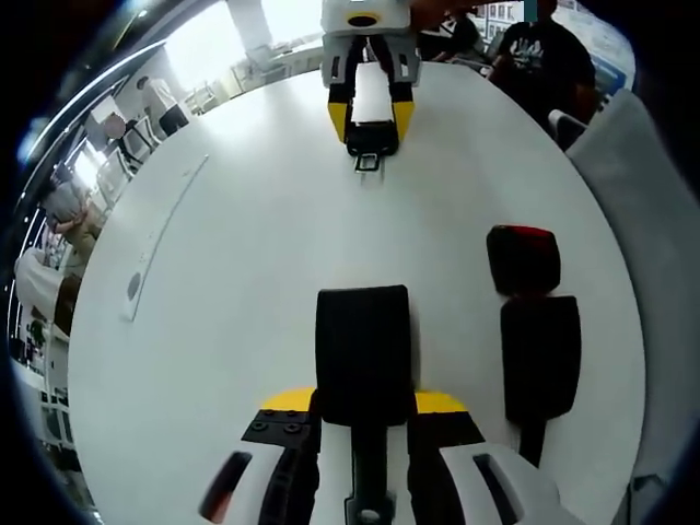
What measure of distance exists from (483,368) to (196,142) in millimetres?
620

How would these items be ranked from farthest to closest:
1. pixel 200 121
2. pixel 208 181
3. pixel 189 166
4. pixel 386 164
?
pixel 200 121, pixel 189 166, pixel 208 181, pixel 386 164

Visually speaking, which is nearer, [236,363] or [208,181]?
[236,363]

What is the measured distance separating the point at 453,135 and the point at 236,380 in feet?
1.05

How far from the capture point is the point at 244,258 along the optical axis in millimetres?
180

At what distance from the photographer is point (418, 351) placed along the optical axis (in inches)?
5.21

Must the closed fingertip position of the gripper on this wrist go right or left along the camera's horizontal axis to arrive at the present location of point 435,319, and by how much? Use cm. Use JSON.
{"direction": "right", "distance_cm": 4.3}

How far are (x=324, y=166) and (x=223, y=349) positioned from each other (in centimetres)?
19.3

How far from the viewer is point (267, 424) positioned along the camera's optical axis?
2.65 inches

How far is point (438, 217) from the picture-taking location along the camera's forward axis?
17.0 centimetres

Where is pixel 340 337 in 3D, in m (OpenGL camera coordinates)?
(-0.010, -0.029, -0.111)

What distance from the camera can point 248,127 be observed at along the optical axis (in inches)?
12.22

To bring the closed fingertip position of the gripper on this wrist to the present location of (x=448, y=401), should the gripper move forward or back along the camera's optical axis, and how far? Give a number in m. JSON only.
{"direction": "back", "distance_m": 0.031}

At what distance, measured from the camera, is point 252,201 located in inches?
8.26

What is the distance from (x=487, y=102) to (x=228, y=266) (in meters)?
0.44

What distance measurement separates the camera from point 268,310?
0.16 meters

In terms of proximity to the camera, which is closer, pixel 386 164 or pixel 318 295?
pixel 318 295

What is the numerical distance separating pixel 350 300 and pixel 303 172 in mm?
165

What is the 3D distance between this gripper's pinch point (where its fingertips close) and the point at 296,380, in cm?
4.9

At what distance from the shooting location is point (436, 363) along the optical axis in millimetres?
128

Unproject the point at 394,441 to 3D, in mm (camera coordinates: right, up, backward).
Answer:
(19, -95, -111)

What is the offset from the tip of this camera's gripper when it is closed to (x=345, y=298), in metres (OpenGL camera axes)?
(-0.012, 0.049, -0.002)

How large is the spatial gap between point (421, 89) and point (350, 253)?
35.2 cm

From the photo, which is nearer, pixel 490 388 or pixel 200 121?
pixel 490 388

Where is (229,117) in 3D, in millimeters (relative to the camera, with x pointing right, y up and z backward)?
(-313, 382, -383)

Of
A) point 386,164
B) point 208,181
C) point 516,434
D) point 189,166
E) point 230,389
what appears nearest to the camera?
point 516,434

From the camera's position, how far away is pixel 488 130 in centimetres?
21.9
